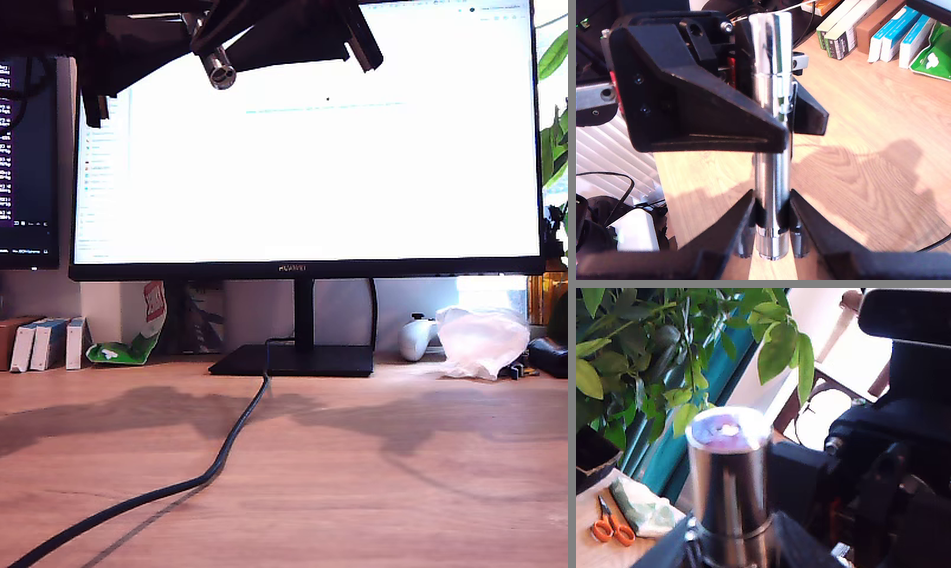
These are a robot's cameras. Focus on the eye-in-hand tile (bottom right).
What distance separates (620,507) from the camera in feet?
2.255

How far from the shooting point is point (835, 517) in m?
0.189

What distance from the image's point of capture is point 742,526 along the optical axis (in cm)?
9.6

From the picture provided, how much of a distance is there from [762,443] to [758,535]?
1.9 centimetres

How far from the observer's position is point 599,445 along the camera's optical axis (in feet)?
2.397

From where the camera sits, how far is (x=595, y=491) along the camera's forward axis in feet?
2.229

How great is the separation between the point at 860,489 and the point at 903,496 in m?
0.017

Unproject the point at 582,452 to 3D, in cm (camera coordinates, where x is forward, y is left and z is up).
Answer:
(68.1, 25.1, -3.5)

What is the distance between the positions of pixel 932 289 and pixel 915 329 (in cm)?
1.8

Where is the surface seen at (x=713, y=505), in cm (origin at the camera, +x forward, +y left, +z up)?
(9.5, 0.9, -1.5)

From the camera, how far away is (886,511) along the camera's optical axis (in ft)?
0.591

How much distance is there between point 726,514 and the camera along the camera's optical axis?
9.5 centimetres

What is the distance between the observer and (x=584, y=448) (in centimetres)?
69.4

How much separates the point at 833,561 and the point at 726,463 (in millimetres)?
32

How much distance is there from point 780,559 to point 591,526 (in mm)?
543

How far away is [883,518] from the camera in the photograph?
0.180m

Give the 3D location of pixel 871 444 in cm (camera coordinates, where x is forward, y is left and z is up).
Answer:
(20.2, -4.2, -0.6)
